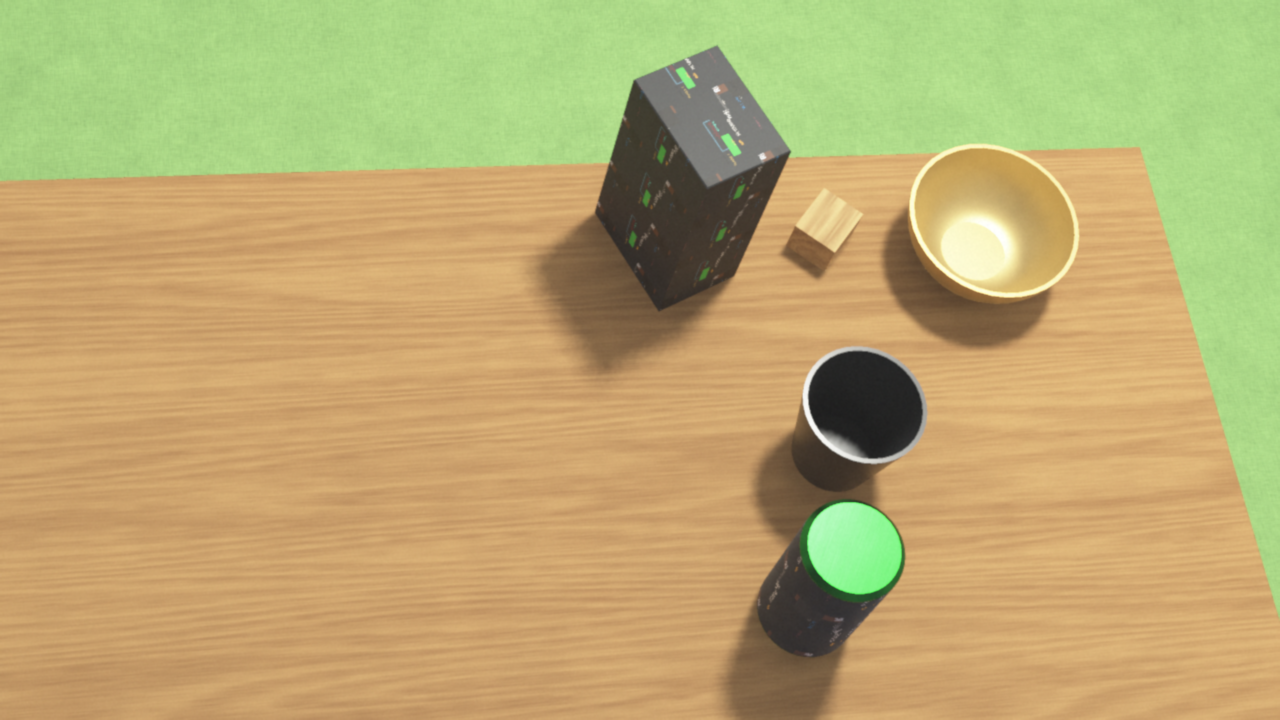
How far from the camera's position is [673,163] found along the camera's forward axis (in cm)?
117.1

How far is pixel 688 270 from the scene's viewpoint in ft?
4.11

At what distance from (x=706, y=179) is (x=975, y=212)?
1.006 ft

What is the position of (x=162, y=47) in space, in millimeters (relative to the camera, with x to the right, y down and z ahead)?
(-582, -381, 2236)

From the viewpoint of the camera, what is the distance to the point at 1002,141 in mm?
2392

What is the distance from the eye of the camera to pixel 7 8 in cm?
222.2

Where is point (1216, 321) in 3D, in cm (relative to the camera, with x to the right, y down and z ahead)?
(73.1, -4.9, 232.6)

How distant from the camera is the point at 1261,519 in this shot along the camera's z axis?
7.256ft

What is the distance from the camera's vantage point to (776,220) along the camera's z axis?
1344 millimetres

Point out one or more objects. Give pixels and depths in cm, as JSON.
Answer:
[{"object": "bowl", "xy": [991, 224], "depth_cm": 136.9}, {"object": "cup", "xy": [856, 417], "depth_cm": 127.1}]

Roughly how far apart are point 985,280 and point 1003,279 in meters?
0.01

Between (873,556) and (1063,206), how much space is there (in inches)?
14.46

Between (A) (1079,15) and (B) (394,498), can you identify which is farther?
(A) (1079,15)

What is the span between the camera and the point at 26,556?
1.14m

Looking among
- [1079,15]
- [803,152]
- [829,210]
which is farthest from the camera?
[1079,15]

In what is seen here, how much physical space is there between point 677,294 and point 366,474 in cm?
25.2

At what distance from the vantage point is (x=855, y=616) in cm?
112.3

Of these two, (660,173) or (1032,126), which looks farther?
(1032,126)
